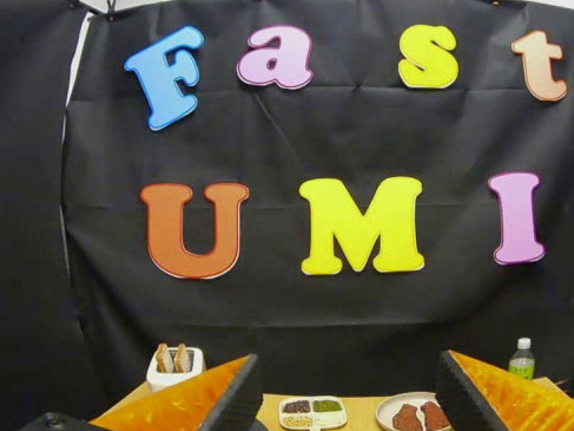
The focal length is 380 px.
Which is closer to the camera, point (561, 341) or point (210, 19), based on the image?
point (561, 341)

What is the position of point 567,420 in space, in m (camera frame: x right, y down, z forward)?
(0.076, 0.070, 0.070)

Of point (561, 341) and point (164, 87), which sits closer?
point (561, 341)

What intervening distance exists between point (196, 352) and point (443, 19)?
1283 mm

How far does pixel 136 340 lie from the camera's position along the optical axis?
104.5 cm

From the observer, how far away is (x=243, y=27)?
40.27 inches

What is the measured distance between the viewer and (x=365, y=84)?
3.178ft

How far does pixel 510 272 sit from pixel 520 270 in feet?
0.098

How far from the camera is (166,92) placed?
3.434 feet

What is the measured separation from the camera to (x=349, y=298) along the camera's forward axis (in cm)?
97.9

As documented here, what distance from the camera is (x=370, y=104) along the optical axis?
37.84 inches

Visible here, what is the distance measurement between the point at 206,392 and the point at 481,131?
1036 mm

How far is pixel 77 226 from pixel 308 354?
2.658 feet

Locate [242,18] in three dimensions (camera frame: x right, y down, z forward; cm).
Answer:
(-16.7, -68.7, 102.4)

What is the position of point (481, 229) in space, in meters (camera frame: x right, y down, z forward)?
(0.518, 0.049, 0.913)

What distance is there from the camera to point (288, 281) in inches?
39.28

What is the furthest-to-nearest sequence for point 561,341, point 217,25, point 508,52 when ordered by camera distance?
1. point 217,25
2. point 508,52
3. point 561,341

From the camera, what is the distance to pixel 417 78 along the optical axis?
0.950 metres

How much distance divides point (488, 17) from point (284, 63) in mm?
690

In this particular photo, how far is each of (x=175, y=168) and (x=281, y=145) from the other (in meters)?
0.319

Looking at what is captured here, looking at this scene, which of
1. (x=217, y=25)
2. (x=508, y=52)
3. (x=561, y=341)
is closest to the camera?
(x=561, y=341)

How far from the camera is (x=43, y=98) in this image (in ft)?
3.007
